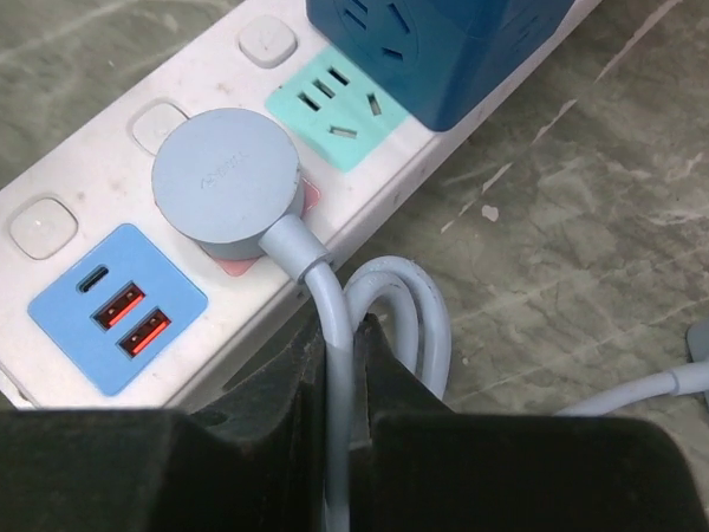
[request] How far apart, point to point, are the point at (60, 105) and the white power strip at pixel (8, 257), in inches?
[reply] roughly 4 inches
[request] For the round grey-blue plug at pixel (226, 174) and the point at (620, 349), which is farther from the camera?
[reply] It would be the point at (620, 349).
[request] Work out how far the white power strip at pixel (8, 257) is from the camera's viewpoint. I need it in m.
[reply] Looks like 0.13 metres.
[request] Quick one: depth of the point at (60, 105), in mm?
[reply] 215 millimetres or so.
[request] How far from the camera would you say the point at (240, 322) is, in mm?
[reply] It's about 132 millimetres away.
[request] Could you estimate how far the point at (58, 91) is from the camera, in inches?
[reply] I'd say 8 inches.
